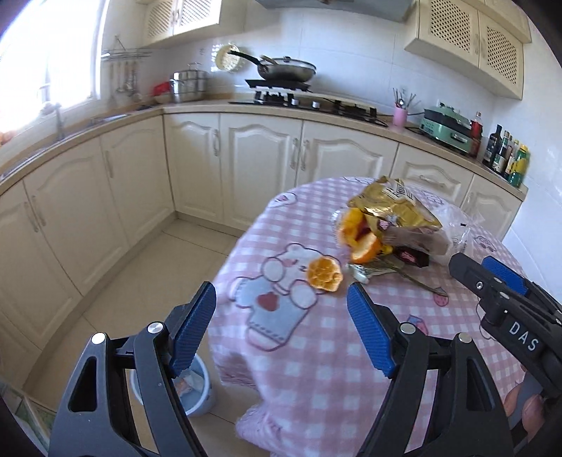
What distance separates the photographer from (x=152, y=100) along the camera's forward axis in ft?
4.362

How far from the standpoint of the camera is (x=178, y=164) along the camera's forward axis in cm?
115.8

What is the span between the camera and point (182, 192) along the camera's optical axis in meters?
1.274

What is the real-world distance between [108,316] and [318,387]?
3.712 feet

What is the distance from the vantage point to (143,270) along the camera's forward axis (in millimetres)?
1033

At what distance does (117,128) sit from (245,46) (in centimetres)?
103.6

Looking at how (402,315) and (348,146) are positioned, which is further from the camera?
(348,146)

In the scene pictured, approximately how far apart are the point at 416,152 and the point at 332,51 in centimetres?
87.2

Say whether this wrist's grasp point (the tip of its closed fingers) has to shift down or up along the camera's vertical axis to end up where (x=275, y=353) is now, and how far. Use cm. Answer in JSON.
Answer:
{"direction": "down", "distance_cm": 6.3}

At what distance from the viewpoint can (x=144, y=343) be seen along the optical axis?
0.194 feet

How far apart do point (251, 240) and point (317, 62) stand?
1369mm

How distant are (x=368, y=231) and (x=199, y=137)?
1.056 m

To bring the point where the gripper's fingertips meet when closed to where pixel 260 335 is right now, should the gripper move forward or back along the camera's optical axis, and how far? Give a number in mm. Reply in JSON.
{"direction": "forward", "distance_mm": 34}

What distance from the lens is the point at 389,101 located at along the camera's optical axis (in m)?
1.066

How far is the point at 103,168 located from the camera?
0.731 meters

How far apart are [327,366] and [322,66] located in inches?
58.59

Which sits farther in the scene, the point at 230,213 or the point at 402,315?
the point at 230,213

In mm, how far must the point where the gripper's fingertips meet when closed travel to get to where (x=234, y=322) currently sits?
85

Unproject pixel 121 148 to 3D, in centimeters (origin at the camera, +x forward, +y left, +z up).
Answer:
(80.0, 78.2, 39.3)

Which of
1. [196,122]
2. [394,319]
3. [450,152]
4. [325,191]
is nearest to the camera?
[394,319]

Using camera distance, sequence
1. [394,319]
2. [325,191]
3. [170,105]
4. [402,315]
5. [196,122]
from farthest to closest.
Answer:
[170,105] > [196,122] > [325,191] > [402,315] > [394,319]

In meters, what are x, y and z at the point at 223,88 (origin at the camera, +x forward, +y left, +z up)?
(1.338, 0.430, 1.043)

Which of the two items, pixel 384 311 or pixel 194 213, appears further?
pixel 194 213

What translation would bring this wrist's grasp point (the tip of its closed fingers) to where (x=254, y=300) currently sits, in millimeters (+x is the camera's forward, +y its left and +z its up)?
(60, 24, -31)

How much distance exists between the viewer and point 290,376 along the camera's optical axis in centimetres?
13.6

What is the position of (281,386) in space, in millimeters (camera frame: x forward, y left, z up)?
(130, 0, -117)

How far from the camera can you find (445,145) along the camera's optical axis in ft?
2.515
